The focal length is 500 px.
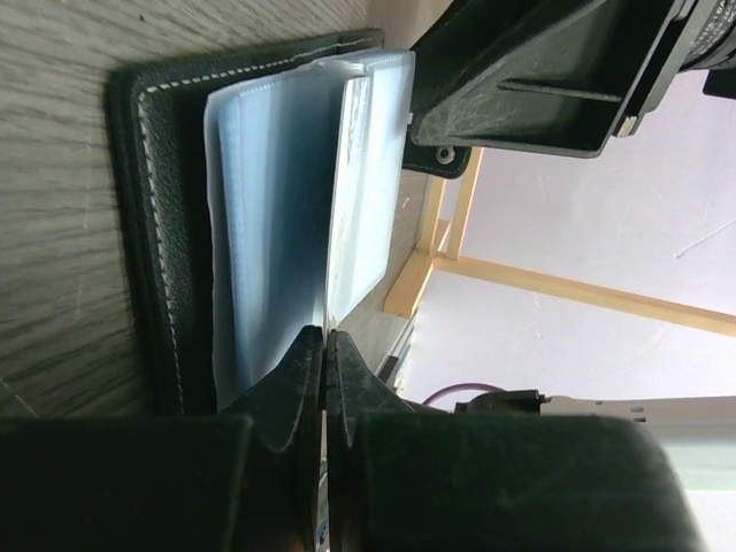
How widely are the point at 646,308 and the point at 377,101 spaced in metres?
0.41

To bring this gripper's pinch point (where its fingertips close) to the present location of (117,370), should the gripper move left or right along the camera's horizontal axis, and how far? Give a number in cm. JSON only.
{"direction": "left", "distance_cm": 3.2}

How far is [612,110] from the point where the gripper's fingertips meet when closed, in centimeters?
14.6

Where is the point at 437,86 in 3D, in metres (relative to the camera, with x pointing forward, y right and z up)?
(0.199, 0.027, 0.075)

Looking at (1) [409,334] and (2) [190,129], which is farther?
(1) [409,334]

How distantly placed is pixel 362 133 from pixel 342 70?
23 mm

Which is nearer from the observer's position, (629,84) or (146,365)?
(146,365)

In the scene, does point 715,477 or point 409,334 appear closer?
point 715,477

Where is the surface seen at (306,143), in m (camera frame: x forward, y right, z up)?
(0.126, -0.016, 0.034)

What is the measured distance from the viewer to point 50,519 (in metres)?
0.03

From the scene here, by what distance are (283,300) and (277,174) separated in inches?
1.37

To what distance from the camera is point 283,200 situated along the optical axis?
0.392 ft

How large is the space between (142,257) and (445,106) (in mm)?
134

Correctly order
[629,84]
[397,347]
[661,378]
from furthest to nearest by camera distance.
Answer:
[661,378] → [397,347] → [629,84]

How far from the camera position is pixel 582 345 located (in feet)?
2.29

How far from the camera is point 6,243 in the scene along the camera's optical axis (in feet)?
0.19

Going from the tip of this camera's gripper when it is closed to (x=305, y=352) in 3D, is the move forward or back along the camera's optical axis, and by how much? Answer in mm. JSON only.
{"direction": "back", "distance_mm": 30}

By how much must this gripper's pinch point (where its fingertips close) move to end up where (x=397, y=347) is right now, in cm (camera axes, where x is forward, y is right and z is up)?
(43.0, 4.7, -6.4)

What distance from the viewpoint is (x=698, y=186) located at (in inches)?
24.79

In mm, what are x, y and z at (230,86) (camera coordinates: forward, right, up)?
(90, -25, 35)

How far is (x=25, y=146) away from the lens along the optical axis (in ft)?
0.19

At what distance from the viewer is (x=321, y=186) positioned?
14.4cm

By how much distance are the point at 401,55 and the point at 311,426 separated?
13.7 centimetres

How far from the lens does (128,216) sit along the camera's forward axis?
0.265ft

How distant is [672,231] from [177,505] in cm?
73.2

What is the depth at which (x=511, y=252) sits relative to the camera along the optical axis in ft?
2.28

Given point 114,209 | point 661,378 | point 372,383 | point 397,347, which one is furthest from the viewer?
point 661,378
